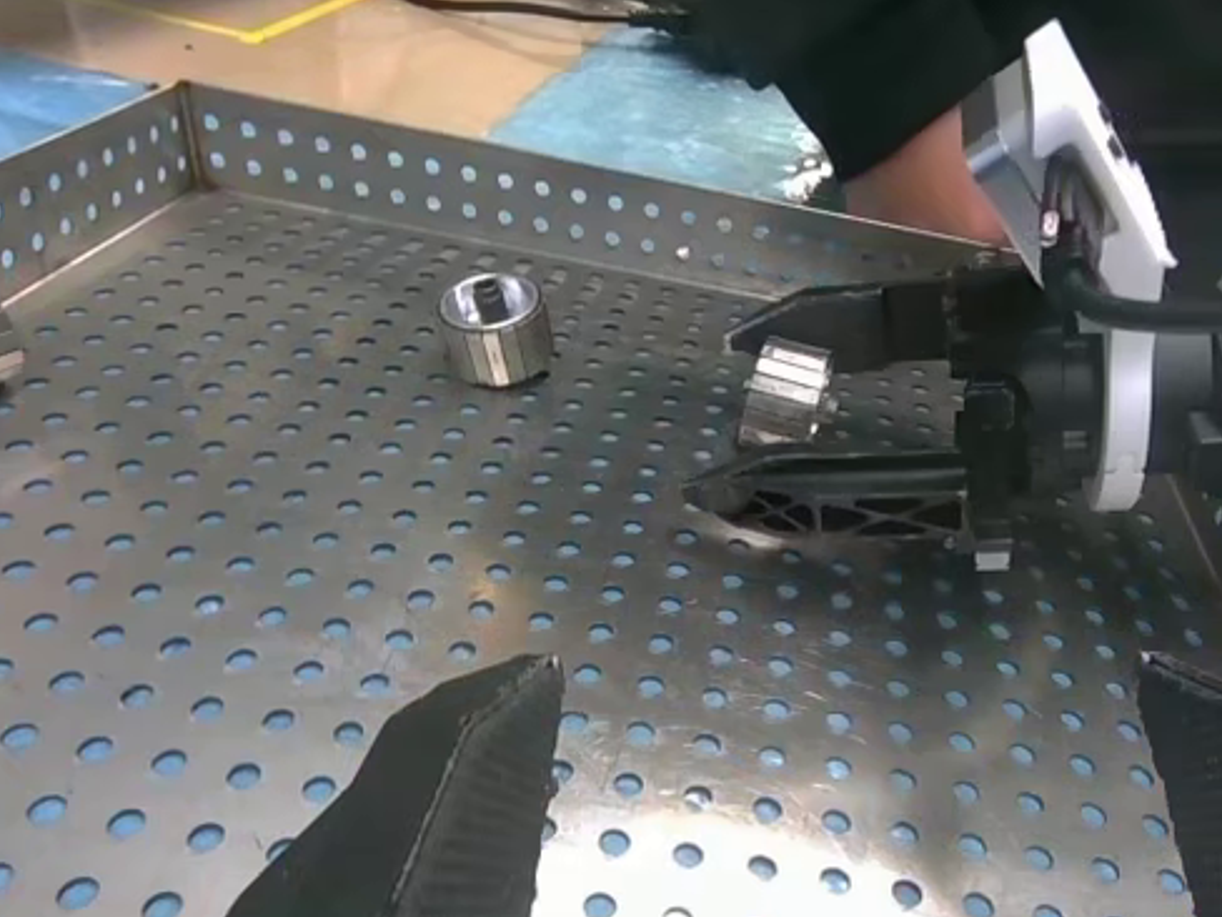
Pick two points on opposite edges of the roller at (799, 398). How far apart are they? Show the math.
Physical size ≈ 2.6 cm
Opposite edges: (744, 391), (830, 402)
Apparent size = √((830 - 744)² + (402 - 391)²) = 87 px
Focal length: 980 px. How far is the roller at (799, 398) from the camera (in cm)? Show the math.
Distance = focal length × physical size / apparent size = 980 × 2.6 / 87 = 29.3 cm
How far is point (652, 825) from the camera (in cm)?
19.7
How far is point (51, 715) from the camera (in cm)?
19.2
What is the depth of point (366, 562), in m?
0.240
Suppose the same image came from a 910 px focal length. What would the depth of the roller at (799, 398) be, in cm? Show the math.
Distance = focal length × physical size / apparent size = 910 × 2.6 / 87 = 27.2 cm
